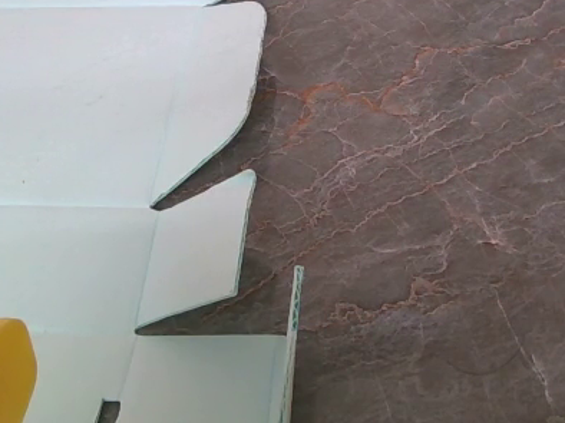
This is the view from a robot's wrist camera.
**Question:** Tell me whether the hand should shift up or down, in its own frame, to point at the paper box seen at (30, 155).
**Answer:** down

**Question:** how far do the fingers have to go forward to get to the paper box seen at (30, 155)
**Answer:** 4.2 in

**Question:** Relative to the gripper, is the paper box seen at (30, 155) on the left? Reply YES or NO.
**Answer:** YES

